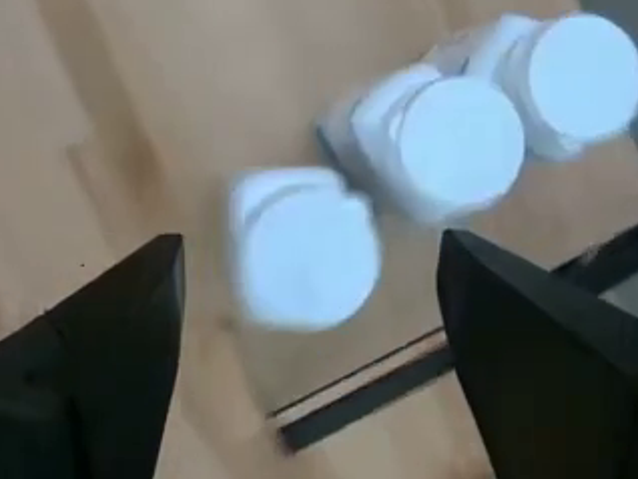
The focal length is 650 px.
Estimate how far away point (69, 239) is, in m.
0.390
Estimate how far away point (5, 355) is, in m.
0.065
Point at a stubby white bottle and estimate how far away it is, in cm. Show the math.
Pixel: (562, 63)
Edges: (498, 23), (622, 131)
Size in pixels = sqrt((622 - 498)**2 + (131 - 23)**2) = 164 px
Actual size ~ 4.9 cm
Depth = focal length * actual size / size in pixels = 650 * 4.9 / 164 = 19.4 cm
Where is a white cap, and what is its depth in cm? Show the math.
Pixel: (456, 135)
Edges: (448, 78), (467, 211)
Size in pixels = sqrt((467 - 448)**2 + (211 - 78)**2) = 134 px
Actual size ~ 3.8 cm
Depth = focal length * actual size / size in pixels = 650 * 3.8 / 134 = 18.4 cm
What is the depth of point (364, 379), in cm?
26.6
